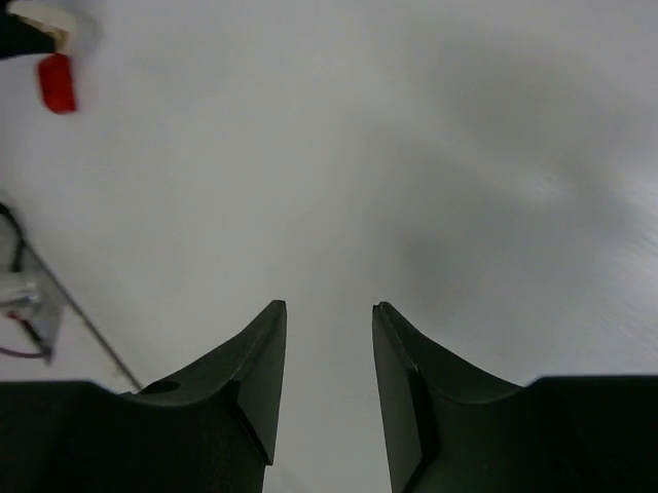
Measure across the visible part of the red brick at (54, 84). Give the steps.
Physical size ≈ 3.5 cm
Opposite edges: (39, 86), (73, 82)
Size in the image = √((73 − 39)² + (86 − 82)²) = 34 px
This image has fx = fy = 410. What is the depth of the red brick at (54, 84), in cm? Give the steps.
Depth = focal length × physical size / size in the image = 410 × 3.5 / 34 = 42.2 cm
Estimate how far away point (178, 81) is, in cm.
36.5
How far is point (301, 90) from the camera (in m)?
0.300
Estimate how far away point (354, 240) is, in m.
0.297
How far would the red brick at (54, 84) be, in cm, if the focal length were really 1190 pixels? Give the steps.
Depth = focal length × physical size / size in the image = 1190 × 3.5 / 34 = 122.5 cm
